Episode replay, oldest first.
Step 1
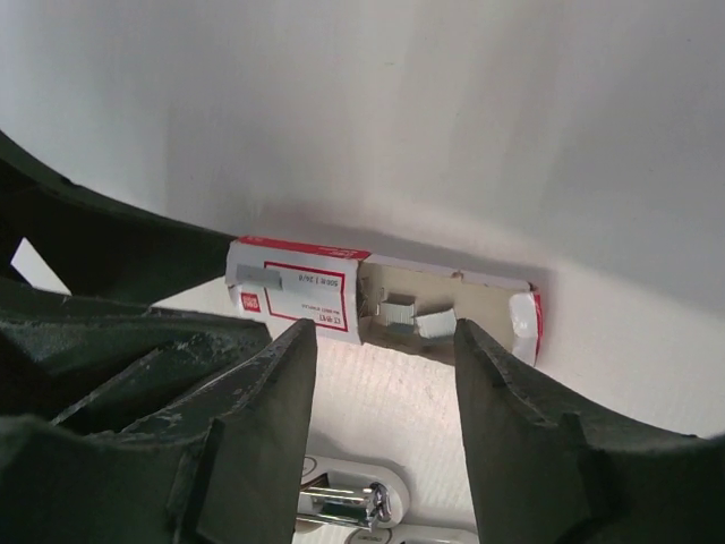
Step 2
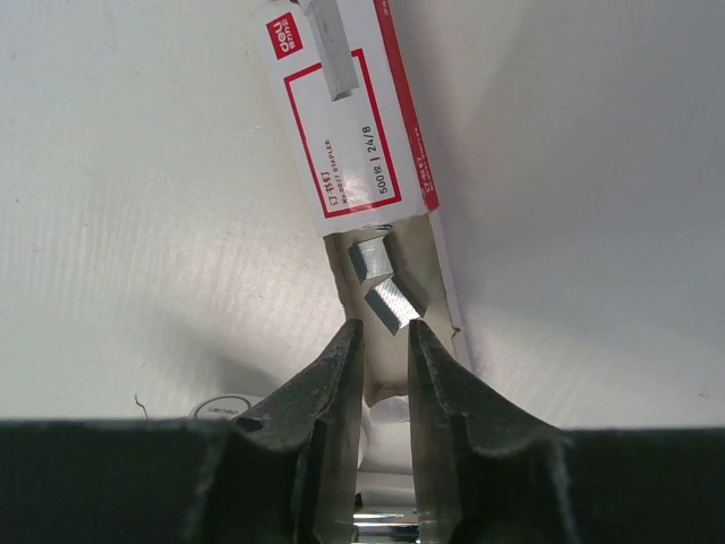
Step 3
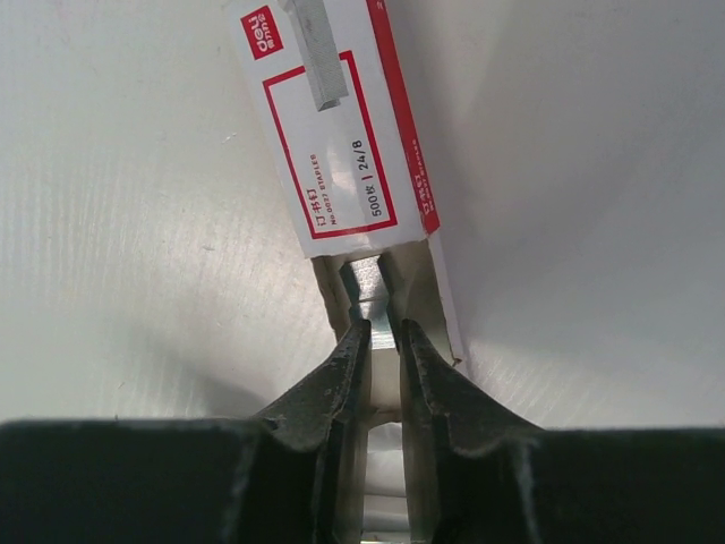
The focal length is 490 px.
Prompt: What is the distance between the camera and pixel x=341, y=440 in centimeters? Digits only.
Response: 6.7

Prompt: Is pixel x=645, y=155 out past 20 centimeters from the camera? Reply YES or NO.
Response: NO.

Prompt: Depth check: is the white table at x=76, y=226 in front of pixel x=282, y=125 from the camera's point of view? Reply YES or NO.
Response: NO.

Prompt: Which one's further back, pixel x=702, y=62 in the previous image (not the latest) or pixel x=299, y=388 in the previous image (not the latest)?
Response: pixel x=702, y=62 in the previous image (not the latest)

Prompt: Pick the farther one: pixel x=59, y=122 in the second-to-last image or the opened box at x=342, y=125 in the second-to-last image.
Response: pixel x=59, y=122 in the second-to-last image

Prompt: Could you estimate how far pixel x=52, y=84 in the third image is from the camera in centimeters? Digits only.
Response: 15.7

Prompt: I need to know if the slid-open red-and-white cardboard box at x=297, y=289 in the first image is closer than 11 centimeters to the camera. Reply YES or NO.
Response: NO.

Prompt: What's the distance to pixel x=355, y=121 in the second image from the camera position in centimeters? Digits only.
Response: 13.6

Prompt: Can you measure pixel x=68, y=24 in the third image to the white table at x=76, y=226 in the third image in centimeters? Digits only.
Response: 6.4

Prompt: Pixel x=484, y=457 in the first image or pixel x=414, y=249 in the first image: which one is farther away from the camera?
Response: pixel x=414, y=249 in the first image

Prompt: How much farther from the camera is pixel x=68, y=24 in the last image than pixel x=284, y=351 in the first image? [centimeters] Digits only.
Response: 3.6

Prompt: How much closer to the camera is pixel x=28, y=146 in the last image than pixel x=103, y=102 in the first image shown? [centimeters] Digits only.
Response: 11.2

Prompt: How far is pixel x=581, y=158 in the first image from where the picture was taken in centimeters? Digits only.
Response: 16.2

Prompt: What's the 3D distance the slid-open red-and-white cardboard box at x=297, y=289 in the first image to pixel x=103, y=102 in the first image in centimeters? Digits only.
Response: 17.1

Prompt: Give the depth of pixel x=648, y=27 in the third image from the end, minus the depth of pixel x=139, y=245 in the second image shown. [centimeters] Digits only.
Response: -4.7

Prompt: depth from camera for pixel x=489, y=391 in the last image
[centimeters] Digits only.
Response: 15.4

